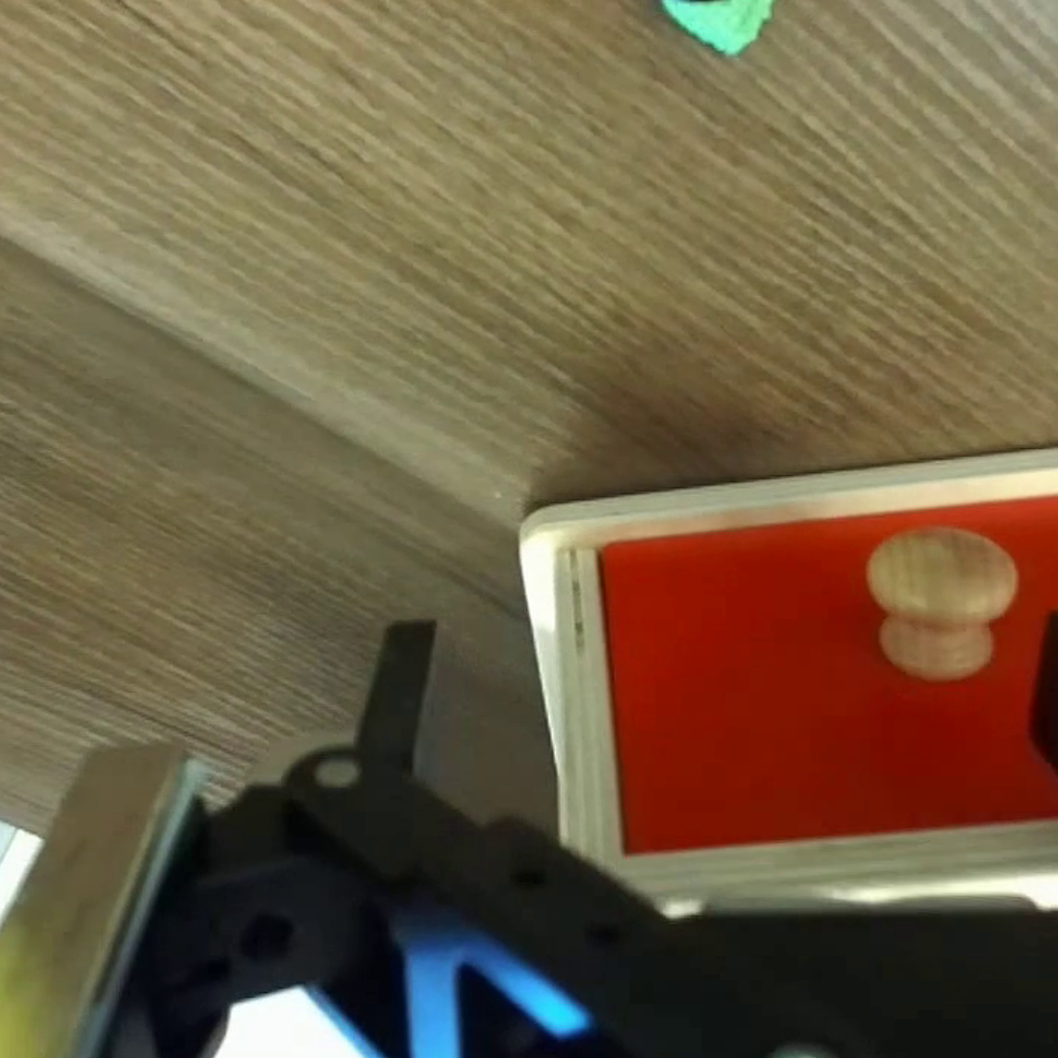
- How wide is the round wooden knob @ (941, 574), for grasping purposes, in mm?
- 22 mm
